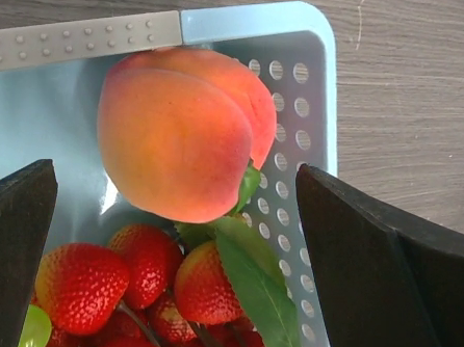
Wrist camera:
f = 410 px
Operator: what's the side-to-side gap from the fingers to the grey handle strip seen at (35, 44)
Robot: 3.8 centimetres left to line up with the grey handle strip seen at (35, 44).
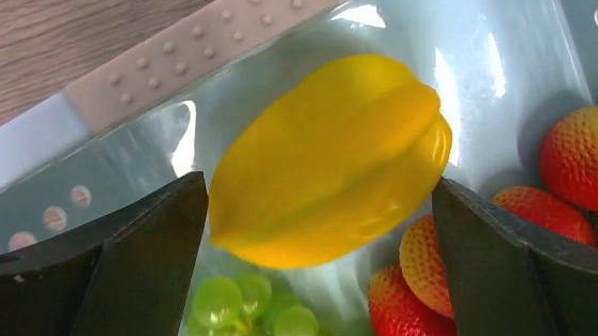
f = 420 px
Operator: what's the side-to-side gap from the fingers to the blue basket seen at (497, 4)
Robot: 6.6 centimetres right to line up with the blue basket seen at (497, 4).
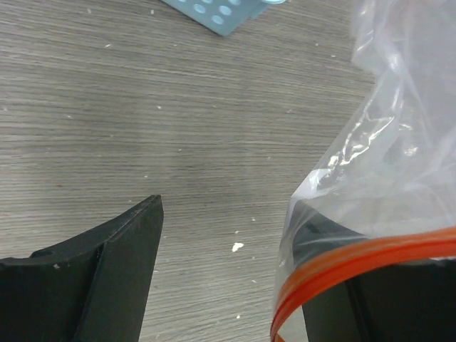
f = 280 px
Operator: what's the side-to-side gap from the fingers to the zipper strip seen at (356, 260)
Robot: 3.6 centimetres right to line up with the zipper strip seen at (356, 260).
